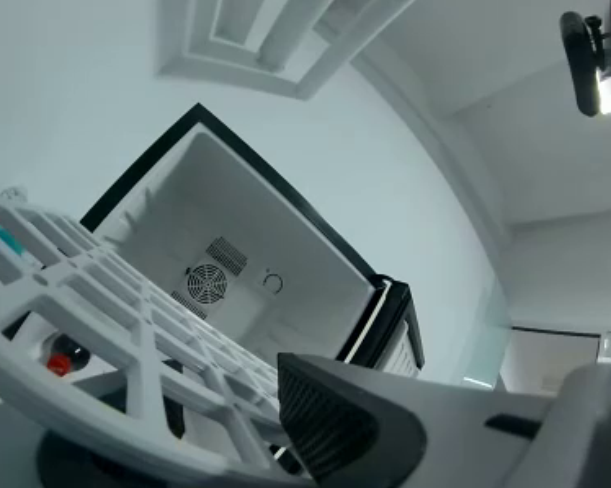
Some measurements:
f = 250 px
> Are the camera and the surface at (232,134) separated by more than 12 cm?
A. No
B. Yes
B
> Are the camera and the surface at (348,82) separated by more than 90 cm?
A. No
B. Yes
B
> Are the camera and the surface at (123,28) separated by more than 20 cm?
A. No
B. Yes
B
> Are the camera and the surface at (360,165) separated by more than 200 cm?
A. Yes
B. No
B
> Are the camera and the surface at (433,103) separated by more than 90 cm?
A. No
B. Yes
B
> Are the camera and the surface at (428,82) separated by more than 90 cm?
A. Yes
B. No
A
